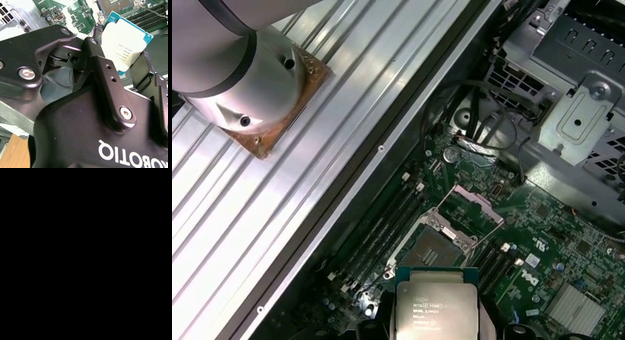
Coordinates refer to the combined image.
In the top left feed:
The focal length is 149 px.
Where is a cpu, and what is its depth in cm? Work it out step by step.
Position in the image: (127, 35)
Edges: (102, 34), (137, 56)
Size in the image = √((137 − 102)² + (56 − 34)²) = 41 px
Actual size ≈ 3.9 cm
Depth = focal length × actual size / size in the image = 149 × 3.9 / 41 = 14.2 cm
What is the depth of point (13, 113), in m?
0.062
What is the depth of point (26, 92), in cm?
6.1
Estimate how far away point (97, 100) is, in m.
0.070
